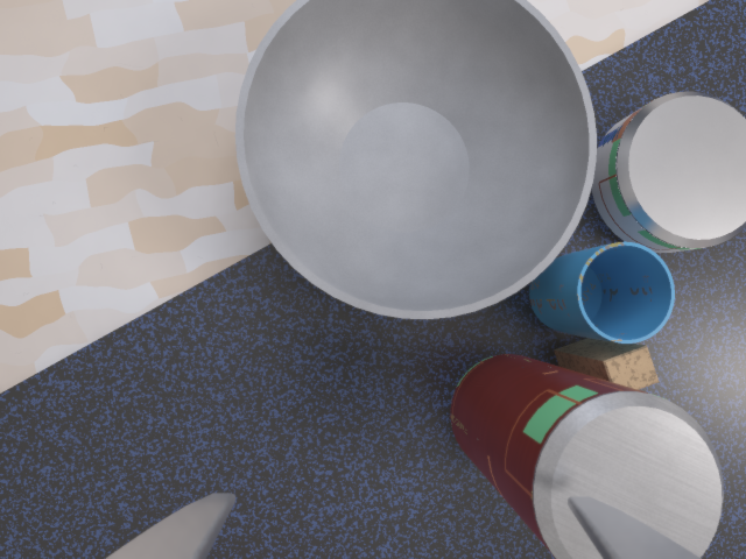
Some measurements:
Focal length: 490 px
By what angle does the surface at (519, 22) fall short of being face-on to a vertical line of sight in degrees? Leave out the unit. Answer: 82
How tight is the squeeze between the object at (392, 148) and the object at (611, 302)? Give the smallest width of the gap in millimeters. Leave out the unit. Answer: 11
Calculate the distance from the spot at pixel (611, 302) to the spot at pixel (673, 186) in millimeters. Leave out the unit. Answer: 68
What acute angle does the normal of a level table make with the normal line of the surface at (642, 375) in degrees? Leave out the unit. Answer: 0
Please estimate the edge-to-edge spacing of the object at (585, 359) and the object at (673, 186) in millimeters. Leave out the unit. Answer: 59
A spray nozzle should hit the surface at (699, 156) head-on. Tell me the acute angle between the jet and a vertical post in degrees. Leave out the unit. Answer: 0
